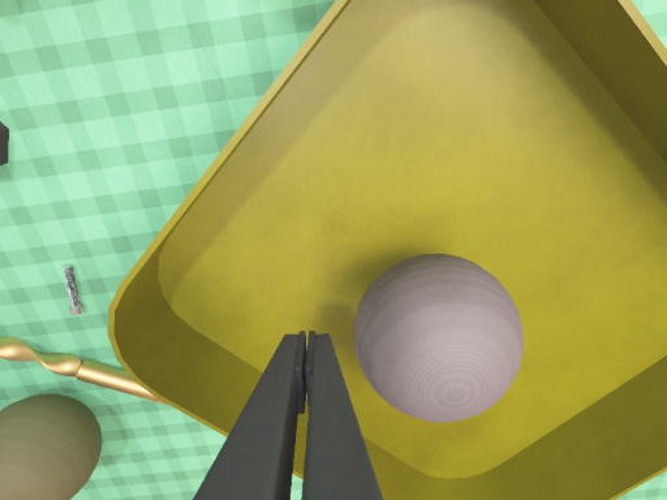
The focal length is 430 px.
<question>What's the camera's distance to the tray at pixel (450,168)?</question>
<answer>approximately 0.179 meters</answer>
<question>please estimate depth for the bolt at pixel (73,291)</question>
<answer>approximately 0.203 meters</answer>
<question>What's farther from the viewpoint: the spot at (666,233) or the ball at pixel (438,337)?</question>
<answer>the spot at (666,233)</answer>
